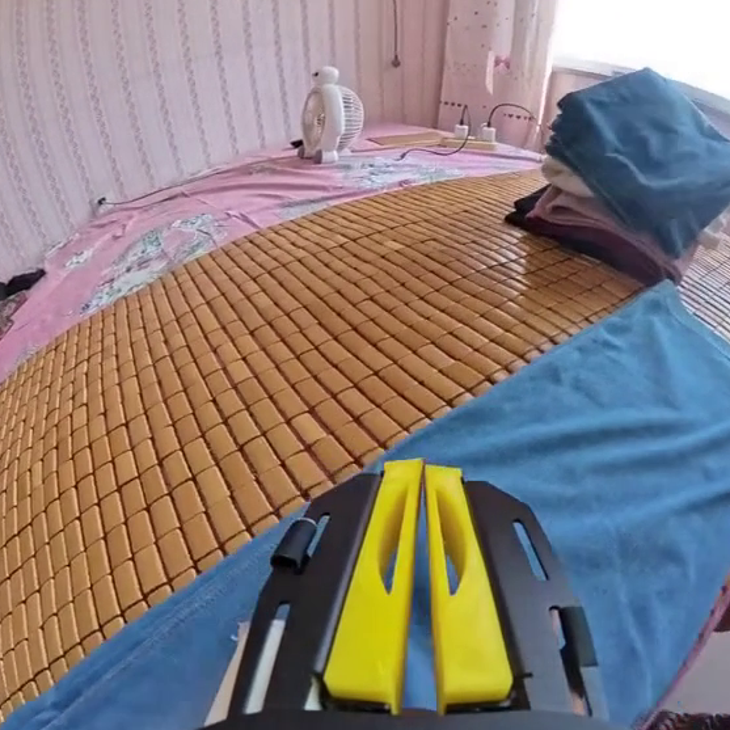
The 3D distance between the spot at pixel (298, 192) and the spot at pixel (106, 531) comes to 89.4 centimetres.
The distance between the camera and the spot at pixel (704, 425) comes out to 26.7 centimetres.
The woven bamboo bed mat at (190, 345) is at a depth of 47.8 centimetres.
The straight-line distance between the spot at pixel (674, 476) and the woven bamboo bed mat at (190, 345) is 56.7 centimetres.
